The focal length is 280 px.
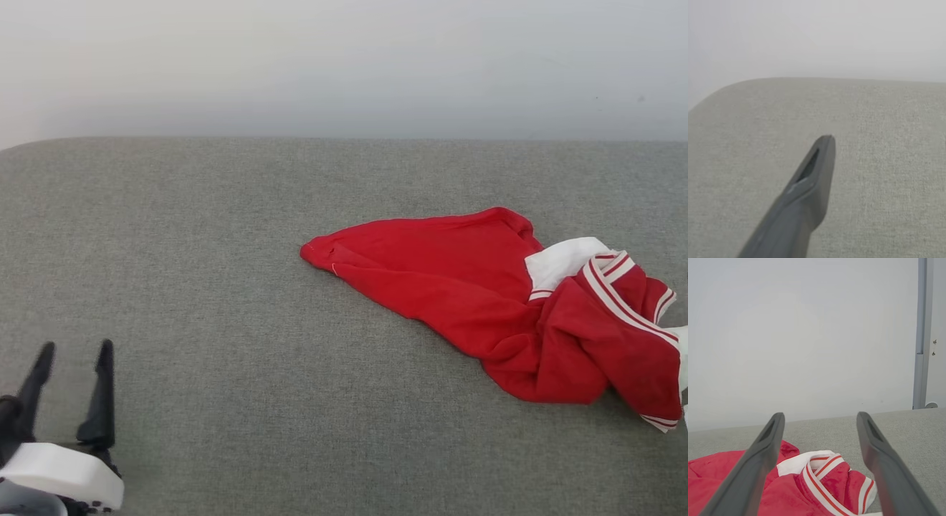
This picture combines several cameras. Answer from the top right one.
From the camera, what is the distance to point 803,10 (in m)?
0.563

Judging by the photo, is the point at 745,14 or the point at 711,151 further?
the point at 745,14

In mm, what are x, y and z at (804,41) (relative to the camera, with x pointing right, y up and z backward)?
(-26, 183, -600)

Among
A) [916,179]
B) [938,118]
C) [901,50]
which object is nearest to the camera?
[916,179]

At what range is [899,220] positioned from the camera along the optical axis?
241 mm

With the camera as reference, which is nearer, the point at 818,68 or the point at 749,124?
the point at 749,124

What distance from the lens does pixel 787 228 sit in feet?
0.246

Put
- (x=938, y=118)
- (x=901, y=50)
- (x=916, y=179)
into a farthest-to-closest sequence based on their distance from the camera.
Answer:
(x=901, y=50) → (x=938, y=118) → (x=916, y=179)

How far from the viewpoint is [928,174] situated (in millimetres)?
272

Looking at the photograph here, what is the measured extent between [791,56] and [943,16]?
33.1 cm

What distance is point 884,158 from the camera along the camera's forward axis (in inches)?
11.88

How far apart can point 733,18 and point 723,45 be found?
0.225 ft

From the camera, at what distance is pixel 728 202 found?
29.4cm

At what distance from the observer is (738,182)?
31.4 cm

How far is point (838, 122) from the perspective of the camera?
0.368m

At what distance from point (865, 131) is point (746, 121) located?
6.43 inches

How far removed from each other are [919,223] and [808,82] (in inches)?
12.39

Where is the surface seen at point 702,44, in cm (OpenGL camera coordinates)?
(-24.0, 18.4, -66.2)

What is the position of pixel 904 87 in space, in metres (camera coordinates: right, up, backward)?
(0.135, 0.065, -0.427)

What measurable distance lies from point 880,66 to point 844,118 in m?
0.267

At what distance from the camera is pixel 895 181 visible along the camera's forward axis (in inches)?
10.75

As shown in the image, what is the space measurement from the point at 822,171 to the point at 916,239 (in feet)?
0.565

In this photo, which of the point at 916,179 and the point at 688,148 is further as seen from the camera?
the point at 688,148
